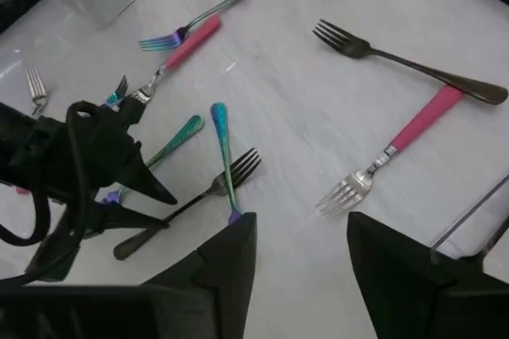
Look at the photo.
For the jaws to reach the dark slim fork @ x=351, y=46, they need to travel 79mm to the right, 68mm up and 276mm forward.
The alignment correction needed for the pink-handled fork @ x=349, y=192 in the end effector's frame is 66mm to the right and 71mm down.
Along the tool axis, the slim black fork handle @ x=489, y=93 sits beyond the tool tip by 198mm.
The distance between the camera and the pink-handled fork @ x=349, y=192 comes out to 304mm.
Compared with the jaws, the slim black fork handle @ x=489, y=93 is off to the right.
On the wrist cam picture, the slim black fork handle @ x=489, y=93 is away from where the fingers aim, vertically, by 24mm up.
